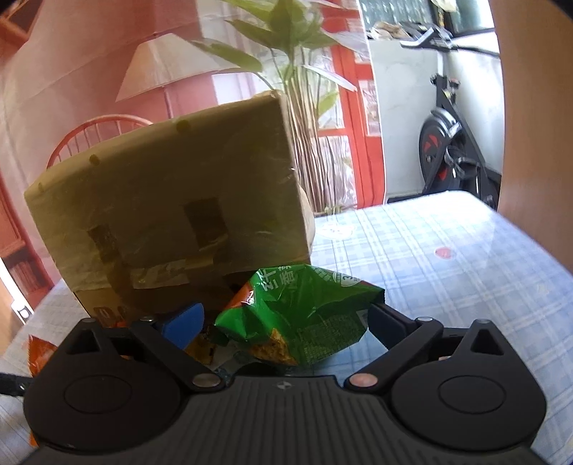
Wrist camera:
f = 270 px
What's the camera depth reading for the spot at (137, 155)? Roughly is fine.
7 inches

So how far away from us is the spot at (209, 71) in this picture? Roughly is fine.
19 inches

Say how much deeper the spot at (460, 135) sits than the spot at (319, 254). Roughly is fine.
25 inches

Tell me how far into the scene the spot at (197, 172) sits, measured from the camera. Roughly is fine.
7 inches

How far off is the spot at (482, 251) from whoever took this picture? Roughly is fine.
12 inches

